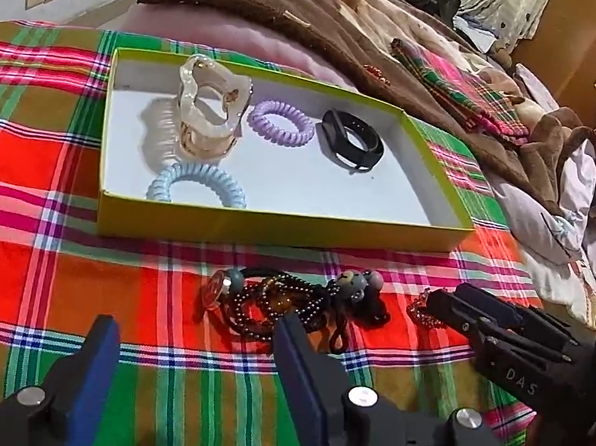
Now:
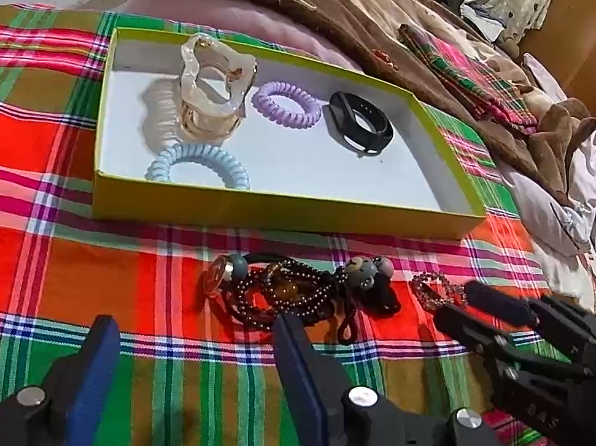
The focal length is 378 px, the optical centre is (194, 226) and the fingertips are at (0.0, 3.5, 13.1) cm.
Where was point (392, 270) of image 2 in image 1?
[382, 283]
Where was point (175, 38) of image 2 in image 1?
[174, 58]
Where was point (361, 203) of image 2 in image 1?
[352, 219]
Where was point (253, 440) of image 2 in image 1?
[251, 443]
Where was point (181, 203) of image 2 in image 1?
[181, 221]
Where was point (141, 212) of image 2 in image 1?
[143, 230]
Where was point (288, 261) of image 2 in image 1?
[282, 275]
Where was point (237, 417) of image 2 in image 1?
[236, 421]
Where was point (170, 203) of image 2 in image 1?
[171, 221]
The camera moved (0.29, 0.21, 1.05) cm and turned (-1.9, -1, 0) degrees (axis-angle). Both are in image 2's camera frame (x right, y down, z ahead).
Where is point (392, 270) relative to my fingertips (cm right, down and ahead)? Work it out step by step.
Match in image 1: (382, 283)
Lens distortion: too large to triangulate
Depth by eye ≈ 19.2 cm
Right of the camera ≈ 11.2 cm
Down from the camera ≈ 2.5 cm
From the fingertips = (right, down, depth) − fingertips = (11.2, 2.5, 19.2) − (0.0, 3.5, 13.1) = (11.2, -1.0, 6.1) cm
Between the fingers? no
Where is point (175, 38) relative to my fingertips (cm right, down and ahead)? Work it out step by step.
Match in image 1: (174, 58)
Lens distortion: too large to triangulate
Depth by eye ≈ 25.6 cm
Right of the camera ≈ -1.4 cm
Down from the camera ≈ -14.0 cm
From the fingertips = (right, down, depth) − fingertips = (-1.4, -14.0, 25.6) − (0.0, 3.5, 13.1) = (-1.4, -17.5, 12.5) cm
Between the fingers? no
